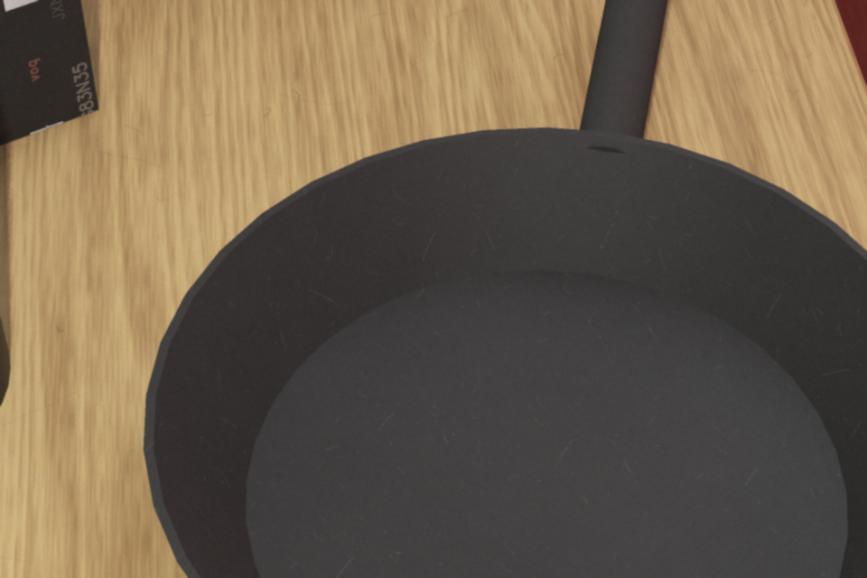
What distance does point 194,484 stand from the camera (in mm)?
606

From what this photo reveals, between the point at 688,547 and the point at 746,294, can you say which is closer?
the point at 688,547

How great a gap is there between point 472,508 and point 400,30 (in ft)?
0.77

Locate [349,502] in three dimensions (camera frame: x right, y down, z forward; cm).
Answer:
(-2.6, 6.6, 63.1)

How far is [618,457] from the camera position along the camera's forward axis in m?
0.64

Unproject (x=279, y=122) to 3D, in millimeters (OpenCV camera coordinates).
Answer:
(-57, -61, 755)

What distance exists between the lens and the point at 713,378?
664 mm

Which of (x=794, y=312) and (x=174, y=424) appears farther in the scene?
(x=794, y=312)

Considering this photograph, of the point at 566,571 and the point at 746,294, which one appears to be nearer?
the point at 566,571

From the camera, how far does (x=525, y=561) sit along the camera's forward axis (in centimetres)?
61.6

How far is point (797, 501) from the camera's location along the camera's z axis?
2.069ft

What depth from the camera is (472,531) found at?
0.62 metres

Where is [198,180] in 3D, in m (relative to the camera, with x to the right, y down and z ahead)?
(-0.084, -0.039, 0.735)

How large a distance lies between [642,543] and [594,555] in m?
0.01

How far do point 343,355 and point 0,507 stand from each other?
0.12m

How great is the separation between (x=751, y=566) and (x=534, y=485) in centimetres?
7.1

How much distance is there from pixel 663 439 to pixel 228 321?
14.3 centimetres

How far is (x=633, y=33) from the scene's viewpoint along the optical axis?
2.321 ft

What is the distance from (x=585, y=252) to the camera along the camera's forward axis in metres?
0.69

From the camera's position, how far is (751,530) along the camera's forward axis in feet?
2.04

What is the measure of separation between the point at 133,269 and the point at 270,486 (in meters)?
0.11
